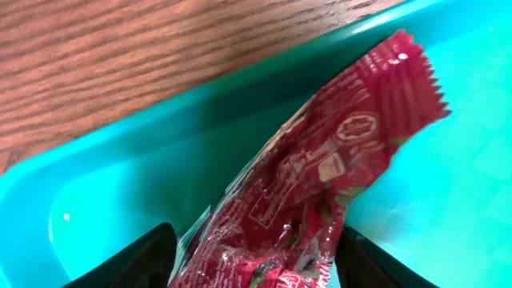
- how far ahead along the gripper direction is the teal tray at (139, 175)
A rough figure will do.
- The teal tray: 18 mm.
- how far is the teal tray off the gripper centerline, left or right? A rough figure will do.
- Estimate: 46 mm left.
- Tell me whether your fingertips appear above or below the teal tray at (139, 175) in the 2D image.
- The fingertips appear below the teal tray at (139, 175) in the 2D image.
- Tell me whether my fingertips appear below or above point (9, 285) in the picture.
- The fingertips appear above point (9, 285) in the picture.
